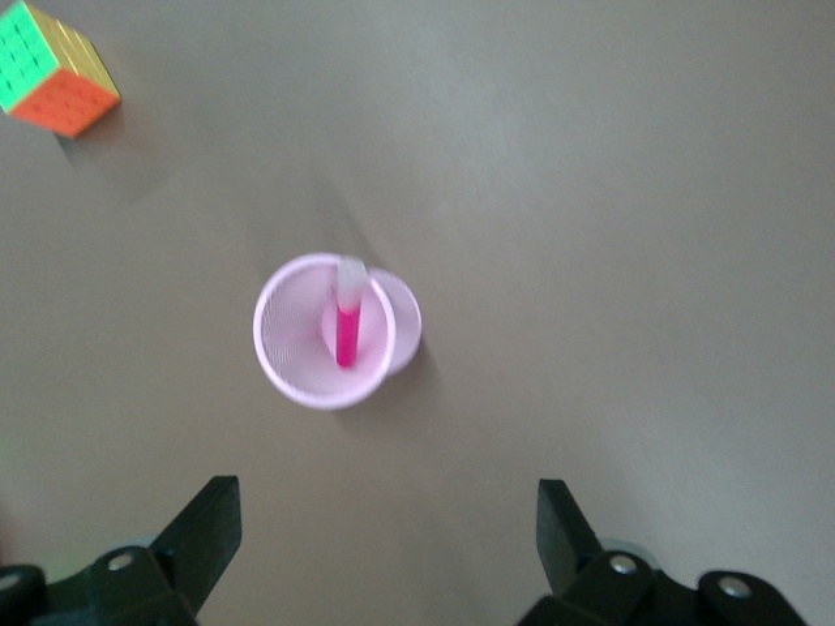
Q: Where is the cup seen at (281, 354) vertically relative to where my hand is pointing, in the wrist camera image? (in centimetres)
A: Looks like 2.4 cm up.
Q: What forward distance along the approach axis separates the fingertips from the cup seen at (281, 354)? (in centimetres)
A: 16.8 cm in the pointing direction.
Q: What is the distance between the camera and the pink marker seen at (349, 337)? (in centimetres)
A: Close to 34.4 cm.
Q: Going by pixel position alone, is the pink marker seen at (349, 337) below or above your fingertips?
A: In the photo, the pink marker seen at (349, 337) is above the fingertips.
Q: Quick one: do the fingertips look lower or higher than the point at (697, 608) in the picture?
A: The fingertips are higher in the picture.
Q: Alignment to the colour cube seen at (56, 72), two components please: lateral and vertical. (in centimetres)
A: 26.0 cm to the left and 22.6 cm up should do it.
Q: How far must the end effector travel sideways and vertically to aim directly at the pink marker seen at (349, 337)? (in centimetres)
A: Move the gripper 3.9 cm to the left and 3.4 cm up.
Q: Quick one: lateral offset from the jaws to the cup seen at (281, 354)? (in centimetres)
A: Probably 8.1 cm to the left.
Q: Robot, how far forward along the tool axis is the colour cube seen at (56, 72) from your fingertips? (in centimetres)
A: 22.8 cm ahead.
